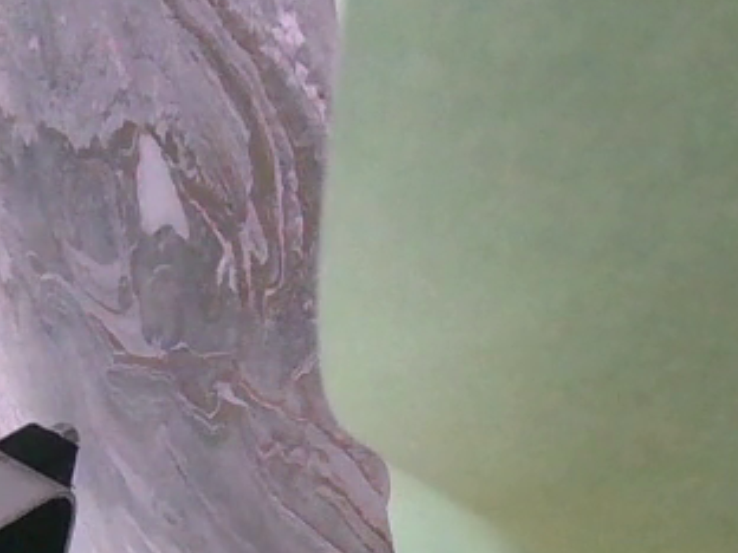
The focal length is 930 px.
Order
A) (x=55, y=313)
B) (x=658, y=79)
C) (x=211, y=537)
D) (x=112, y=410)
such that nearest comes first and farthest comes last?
(x=658, y=79), (x=211, y=537), (x=112, y=410), (x=55, y=313)

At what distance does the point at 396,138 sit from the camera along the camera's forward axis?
0.321 ft

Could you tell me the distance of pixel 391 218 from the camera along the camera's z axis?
10.1 cm

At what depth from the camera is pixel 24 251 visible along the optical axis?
25.6cm

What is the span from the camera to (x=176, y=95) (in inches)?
5.95

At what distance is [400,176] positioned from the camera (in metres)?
0.10

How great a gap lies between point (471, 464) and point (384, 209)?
29 mm

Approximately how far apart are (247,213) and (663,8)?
0.08m

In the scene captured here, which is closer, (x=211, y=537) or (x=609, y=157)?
(x=609, y=157)

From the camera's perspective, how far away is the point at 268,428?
14.6 centimetres

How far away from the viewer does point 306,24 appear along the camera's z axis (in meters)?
0.11

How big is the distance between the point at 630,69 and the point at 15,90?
0.19 meters

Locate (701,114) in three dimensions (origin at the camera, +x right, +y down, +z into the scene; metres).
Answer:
(0.025, -0.012, 0.067)

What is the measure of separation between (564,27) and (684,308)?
25mm

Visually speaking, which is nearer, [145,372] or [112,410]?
[145,372]

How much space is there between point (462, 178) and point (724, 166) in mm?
29

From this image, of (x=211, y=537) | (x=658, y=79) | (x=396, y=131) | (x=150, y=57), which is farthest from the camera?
(x=211, y=537)

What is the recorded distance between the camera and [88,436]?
0.787ft

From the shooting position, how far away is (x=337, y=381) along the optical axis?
11.7cm

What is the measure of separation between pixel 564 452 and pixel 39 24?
0.16 m

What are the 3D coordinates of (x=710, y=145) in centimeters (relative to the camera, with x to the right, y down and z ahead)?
(2.5, -1.0, 6.7)

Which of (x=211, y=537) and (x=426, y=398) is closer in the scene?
(x=426, y=398)

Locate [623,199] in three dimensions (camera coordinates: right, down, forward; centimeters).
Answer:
(2.1, -0.6, 7.3)
